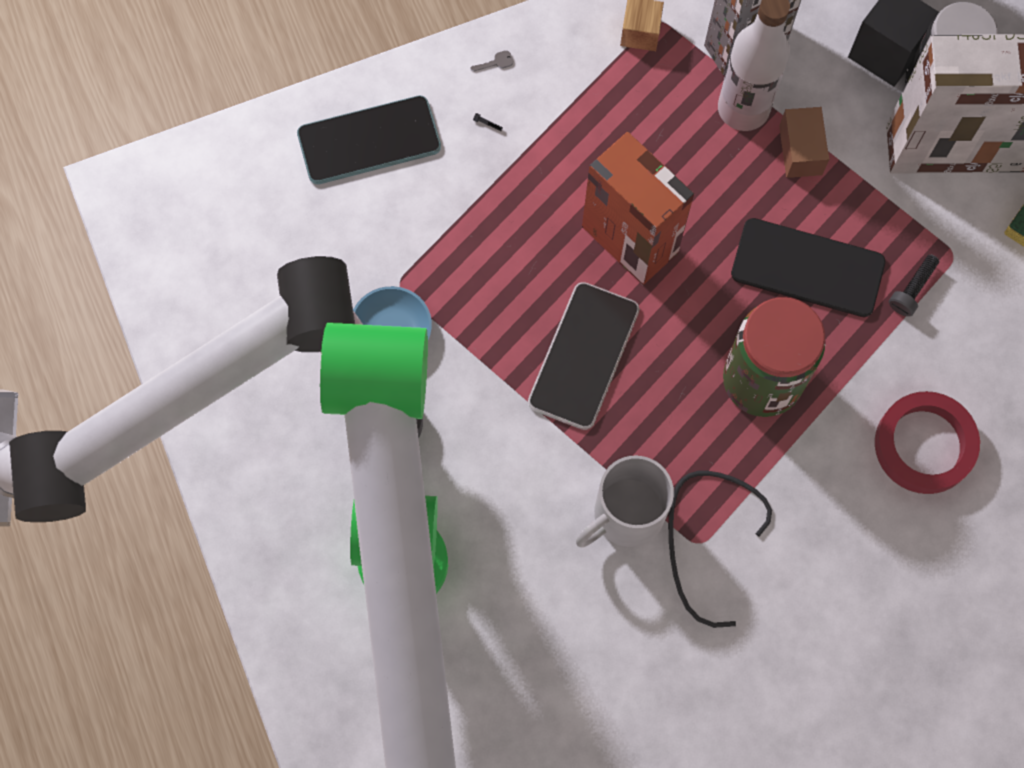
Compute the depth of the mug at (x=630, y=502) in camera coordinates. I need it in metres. 1.83 metres
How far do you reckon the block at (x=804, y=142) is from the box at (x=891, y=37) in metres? 0.15 metres
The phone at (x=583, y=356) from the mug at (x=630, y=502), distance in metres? 0.17 metres
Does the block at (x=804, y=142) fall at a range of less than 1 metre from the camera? nope
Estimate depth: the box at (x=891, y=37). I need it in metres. 1.90 metres
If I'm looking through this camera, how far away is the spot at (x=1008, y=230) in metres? 1.91 metres
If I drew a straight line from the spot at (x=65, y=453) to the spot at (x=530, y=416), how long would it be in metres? 0.56 metres
